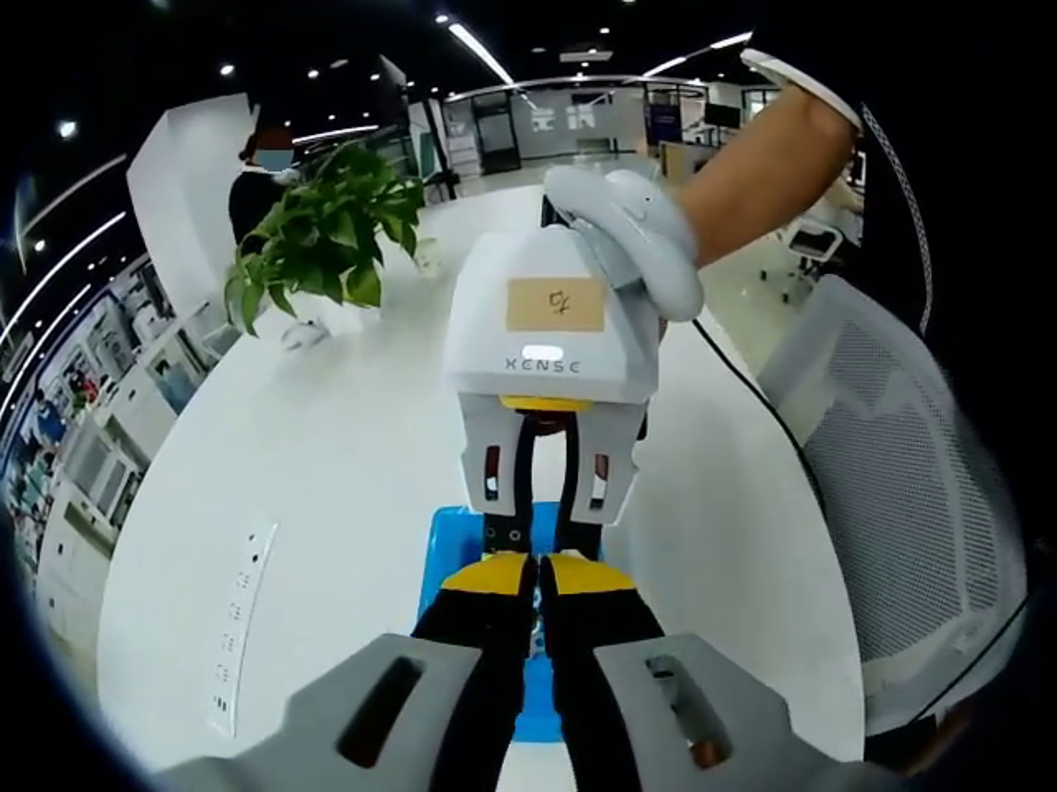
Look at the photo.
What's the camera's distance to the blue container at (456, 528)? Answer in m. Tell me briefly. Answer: Relative to the camera, the blue container at (456, 528) sits at a depth of 0.257 metres.
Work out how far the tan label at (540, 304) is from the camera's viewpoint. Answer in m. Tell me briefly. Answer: The z-distance from the camera to the tan label at (540, 304) is 0.089 metres.
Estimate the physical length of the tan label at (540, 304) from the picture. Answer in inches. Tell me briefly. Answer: The physical length of the tan label at (540, 304) comes to roughly 1.0 inches.
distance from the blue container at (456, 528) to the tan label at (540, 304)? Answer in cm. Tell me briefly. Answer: distance from the blue container at (456, 528) to the tan label at (540, 304) is roughly 22.0 centimetres
